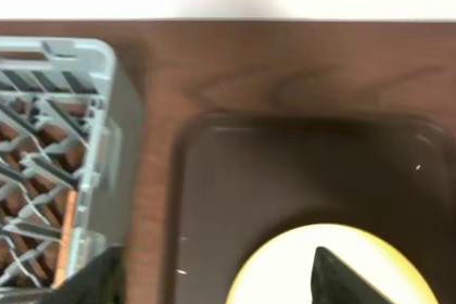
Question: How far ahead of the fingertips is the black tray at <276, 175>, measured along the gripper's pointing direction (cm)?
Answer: The black tray at <276, 175> is 25.2 centimeters ahead.

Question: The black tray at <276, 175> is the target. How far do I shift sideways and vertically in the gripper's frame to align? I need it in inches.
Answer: Move the gripper 2.5 inches right and 4.2 inches down.

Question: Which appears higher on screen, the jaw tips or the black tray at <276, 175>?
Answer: The black tray at <276, 175> is higher in the photo.

